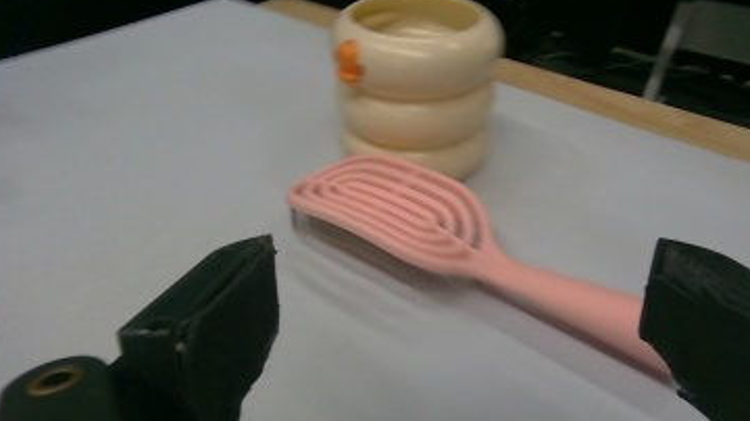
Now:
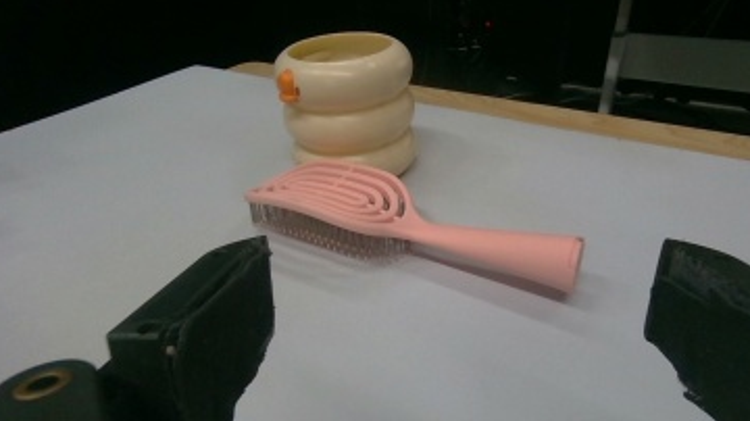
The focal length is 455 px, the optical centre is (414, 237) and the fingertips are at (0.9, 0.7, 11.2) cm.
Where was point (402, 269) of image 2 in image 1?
[472, 312]
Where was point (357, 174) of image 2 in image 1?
[422, 181]
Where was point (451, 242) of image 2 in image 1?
[540, 295]
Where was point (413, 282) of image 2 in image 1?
[482, 331]
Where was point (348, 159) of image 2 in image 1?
[410, 156]
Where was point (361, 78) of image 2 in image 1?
[438, 61]
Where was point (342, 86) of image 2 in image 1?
[414, 70]
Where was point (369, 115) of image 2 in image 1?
[441, 107]
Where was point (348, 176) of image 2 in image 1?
[412, 182]
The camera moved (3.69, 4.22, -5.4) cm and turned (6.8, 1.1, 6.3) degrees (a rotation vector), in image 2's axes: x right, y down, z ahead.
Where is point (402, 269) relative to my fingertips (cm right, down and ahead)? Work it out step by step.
Match in image 1: (472, 312)
Lens distortion: small
Without the rotation = (472, 312) rotated by (-6.8, -1.1, -6.3) degrees = (476, 362)
Disparity in y = 362 - 269 = 93 px
Pixels from centre = 362 - 237 = 125 px
Depth = (focal length * move down - pixels from centre * move ahead) / disparity = (455 * 4.22 - 125 * (-5.4)) / 93 = (1920.1 - (-675)) / 93 = 2595.1 / 93 = 27.9 cm
Right of the camera = (x - centre x) * depth / focal length = (402 - 414) * 27.9 / 455 = -0.7 cm
Down from the camera = (y - centre y) * depth / focal length = (269 - 237) * 27.9 / 455 = 2.0 cm
From the fingertips = (right, down, depth) - fingertips = (-0.7, 2.0, 27.9) - (0.9, 0.7, 11.2) = (-1.6, 1.3, 16.7) cm
Between the fingers? no
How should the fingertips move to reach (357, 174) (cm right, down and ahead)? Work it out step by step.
Match in image 1: (422, 181)
Lens distortion: small
Without the rotation = (422, 181) rotated by (-6.8, -1.1, -6.3) degrees = (410, 235)
Disparity in y = 235 - 174 = 61 px
Pixels from centre = 235 - 237 = -2 px
Depth = (focal length * move down - pixels from centre * move ahead) / disparity = (455 * 4.22 - (-2) * (-5.4)) / 61 = (1920.1 - 10.8) / 61 = 1909.3 / 61 = 31.3 cm
Right of the camera = (x - centre x) * depth / focal length = (357 - 414) * 31.3 / 455 = -3.9 cm
Down from the camera = (y - centre y) * depth / focal length = (174 - 237) * 31.3 / 455 = -4.3 cm
From the fingertips = (right, down, depth) - fingertips = (-3.9, -4.3, 31.3) - (0.9, 0.7, 11.2) = (-4.8, -5.0, 20.1) cm
Between the fingers? no
